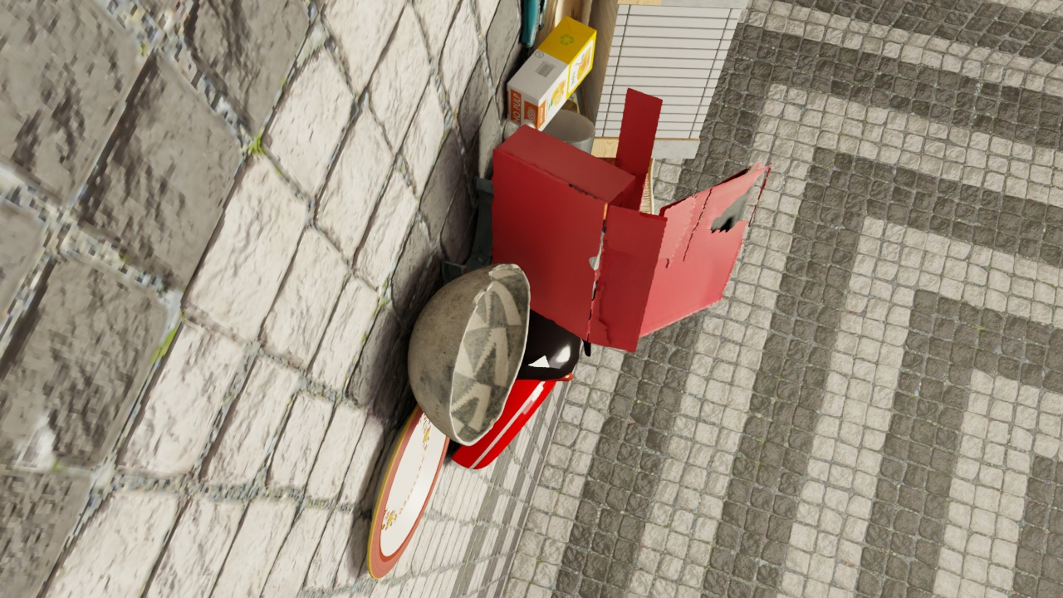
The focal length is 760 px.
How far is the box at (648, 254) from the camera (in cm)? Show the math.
Opposite edges: (494, 167), (771, 167)
Physical size ≈ 28.0 cm
Size in the image = 771 - 494 = 277 px
Depth = focal length * physical size / size in the image = 760 * 28.0 / 277 = 76.8 cm
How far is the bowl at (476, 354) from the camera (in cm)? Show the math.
Opposite edges: (502, 263), (456, 443)
Physical size ≈ 18.2 cm
Size in the image = sqrt((502 - 456)^2 + (443 - 263)^2) = 186 px
Depth = focal length * physical size / size in the image = 760 * 18.2 / 186 = 74.4 cm
